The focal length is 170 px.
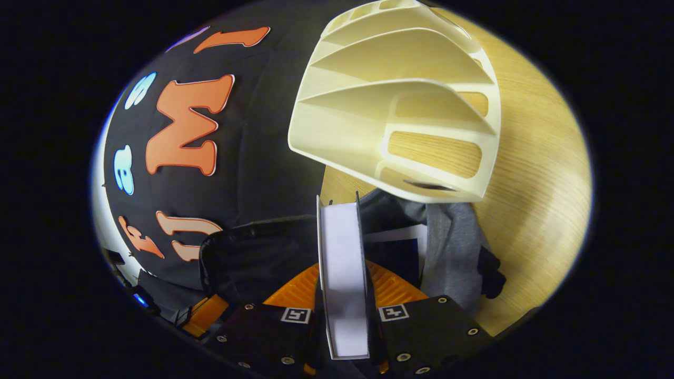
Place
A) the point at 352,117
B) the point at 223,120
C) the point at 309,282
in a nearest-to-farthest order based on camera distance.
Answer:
the point at 309,282, the point at 352,117, the point at 223,120

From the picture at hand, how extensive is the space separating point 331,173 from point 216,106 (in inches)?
18.50

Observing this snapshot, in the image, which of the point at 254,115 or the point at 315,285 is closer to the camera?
the point at 315,285

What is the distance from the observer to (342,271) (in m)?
0.099

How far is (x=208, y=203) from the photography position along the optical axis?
44.4 cm

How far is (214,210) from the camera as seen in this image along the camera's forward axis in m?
0.462

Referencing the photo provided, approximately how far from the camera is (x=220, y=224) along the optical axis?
1.606 ft

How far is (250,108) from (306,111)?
0.309 metres

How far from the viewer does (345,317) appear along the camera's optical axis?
0.083 metres

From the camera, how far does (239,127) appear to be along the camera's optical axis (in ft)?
1.354

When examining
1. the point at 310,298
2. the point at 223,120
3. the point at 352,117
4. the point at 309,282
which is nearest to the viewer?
the point at 310,298

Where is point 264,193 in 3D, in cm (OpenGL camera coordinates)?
(-26.1, 0.1, -55.7)

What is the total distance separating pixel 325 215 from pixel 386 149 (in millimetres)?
232

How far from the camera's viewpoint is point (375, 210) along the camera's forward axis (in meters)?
0.255

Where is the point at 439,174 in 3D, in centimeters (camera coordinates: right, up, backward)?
(14.1, 3.0, -20.4)

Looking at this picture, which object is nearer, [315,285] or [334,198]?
[315,285]

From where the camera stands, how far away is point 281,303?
0.244 feet

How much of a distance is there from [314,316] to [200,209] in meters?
0.586

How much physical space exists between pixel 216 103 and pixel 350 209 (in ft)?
1.763

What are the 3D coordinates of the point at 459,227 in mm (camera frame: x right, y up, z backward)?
(136, -42, -150)

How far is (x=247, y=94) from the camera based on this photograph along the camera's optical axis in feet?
1.225

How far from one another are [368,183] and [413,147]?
143 millimetres

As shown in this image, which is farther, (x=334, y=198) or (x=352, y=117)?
(x=334, y=198)
